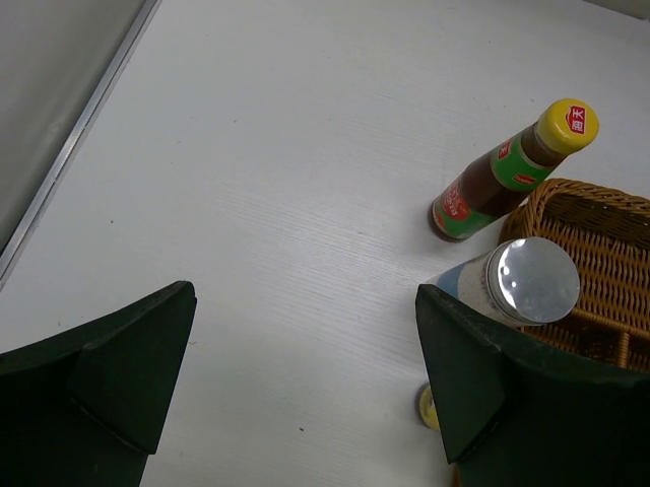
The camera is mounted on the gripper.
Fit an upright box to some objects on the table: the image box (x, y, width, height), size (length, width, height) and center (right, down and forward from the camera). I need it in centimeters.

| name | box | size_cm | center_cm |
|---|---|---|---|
| sauce bottle with yellow cap | [429, 98, 170, 143] | [4.4, 4.2, 19.0] | [13.6, -4.1, 33.0] |

